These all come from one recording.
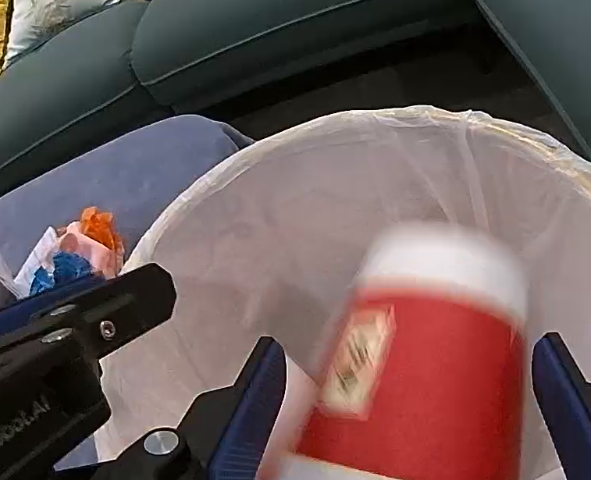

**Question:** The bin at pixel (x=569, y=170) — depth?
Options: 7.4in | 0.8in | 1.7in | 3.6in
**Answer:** 7.4in

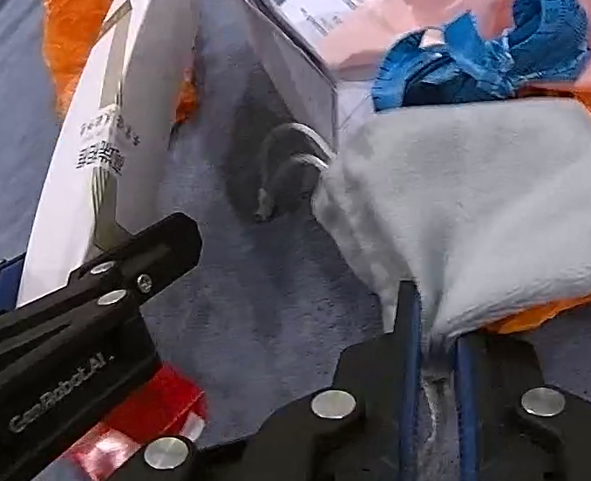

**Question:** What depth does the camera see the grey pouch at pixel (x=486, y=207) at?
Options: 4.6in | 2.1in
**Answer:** 4.6in

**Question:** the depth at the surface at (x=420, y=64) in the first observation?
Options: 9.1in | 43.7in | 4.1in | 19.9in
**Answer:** 43.7in

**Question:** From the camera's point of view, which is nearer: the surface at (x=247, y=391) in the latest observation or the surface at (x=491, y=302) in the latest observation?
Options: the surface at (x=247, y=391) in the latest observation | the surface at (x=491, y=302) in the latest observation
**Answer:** the surface at (x=491, y=302) in the latest observation

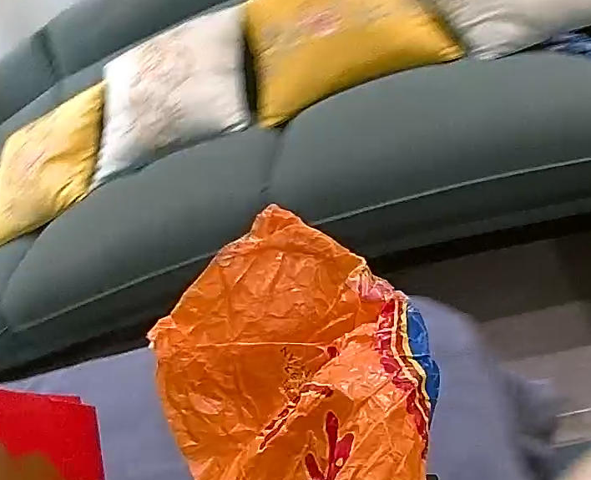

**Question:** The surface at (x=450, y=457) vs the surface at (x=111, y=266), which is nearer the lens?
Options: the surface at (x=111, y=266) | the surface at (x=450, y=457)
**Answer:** the surface at (x=450, y=457)

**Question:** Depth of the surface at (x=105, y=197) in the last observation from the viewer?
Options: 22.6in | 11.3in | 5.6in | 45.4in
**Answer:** 45.4in

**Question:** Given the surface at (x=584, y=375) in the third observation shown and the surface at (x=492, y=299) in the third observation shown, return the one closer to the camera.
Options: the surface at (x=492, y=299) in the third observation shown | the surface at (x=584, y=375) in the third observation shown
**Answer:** the surface at (x=584, y=375) in the third observation shown

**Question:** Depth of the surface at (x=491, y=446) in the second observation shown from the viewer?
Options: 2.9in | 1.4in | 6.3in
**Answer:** 2.9in

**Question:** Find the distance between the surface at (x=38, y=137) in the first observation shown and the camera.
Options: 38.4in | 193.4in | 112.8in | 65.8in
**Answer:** 38.4in

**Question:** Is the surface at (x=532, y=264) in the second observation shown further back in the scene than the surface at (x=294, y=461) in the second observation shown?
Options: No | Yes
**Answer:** Yes

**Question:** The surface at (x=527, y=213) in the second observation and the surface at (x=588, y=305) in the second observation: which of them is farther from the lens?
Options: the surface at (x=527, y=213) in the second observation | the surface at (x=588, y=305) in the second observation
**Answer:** the surface at (x=588, y=305) in the second observation

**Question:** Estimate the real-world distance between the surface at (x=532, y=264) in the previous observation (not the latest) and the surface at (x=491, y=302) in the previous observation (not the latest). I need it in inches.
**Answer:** 0.4in

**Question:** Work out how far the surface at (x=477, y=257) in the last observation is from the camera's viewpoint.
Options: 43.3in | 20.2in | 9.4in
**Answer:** 43.3in

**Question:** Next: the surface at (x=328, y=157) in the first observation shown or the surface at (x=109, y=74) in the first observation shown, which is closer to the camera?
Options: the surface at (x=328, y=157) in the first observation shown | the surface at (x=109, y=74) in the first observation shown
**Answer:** the surface at (x=328, y=157) in the first observation shown

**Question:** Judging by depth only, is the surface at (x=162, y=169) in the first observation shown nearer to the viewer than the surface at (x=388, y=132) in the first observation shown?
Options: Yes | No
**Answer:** No

